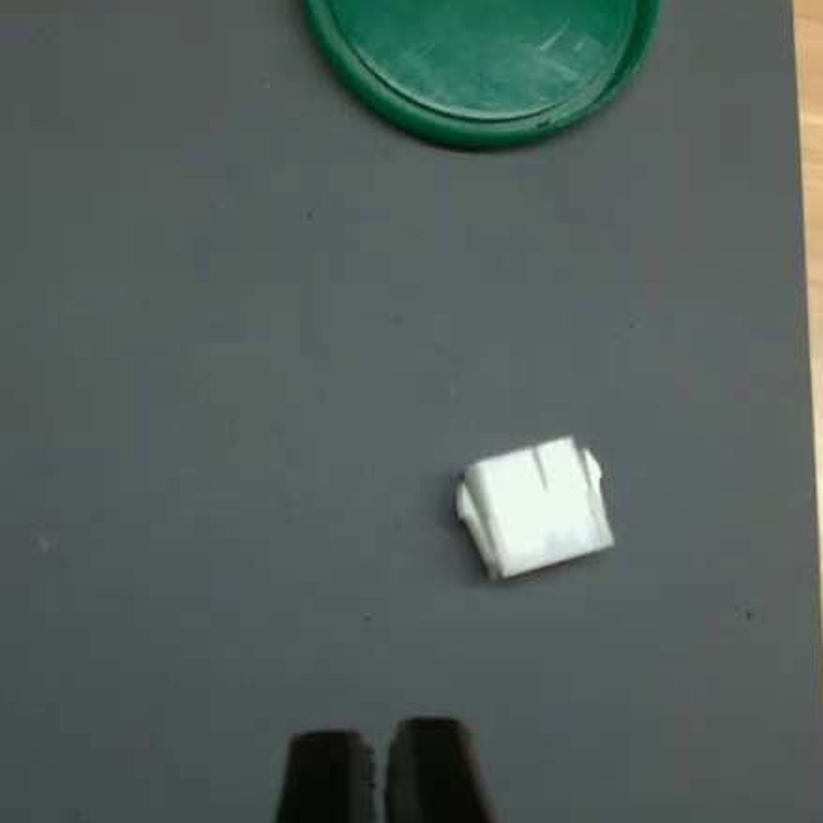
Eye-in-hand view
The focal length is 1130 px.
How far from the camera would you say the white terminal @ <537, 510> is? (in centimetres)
23.9 centimetres
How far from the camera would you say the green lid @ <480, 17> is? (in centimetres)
27.7 centimetres
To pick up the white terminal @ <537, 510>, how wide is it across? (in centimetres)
3.0 centimetres
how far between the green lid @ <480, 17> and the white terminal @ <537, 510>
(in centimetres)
12.2 centimetres
